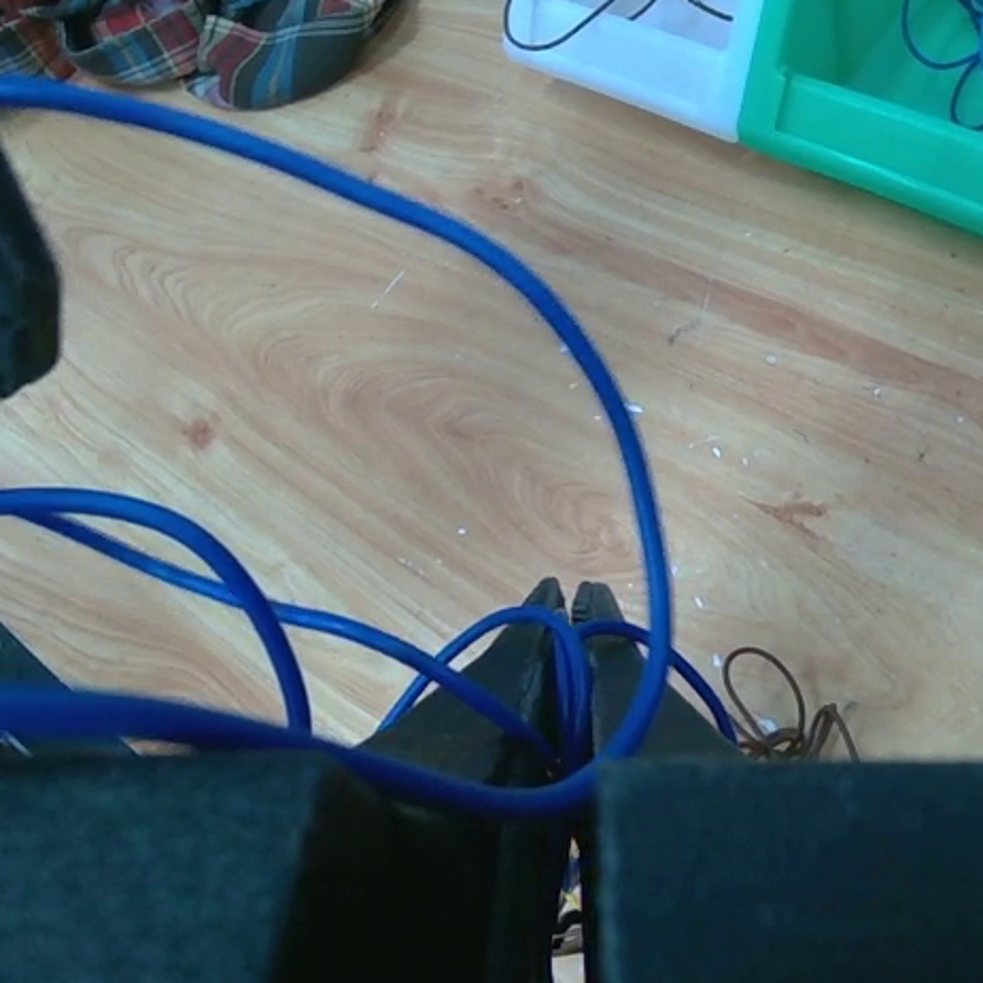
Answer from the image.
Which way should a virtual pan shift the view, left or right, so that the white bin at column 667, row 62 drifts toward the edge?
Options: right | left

left

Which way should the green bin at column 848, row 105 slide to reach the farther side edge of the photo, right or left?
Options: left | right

left

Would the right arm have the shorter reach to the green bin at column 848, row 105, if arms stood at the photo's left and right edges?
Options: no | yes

yes

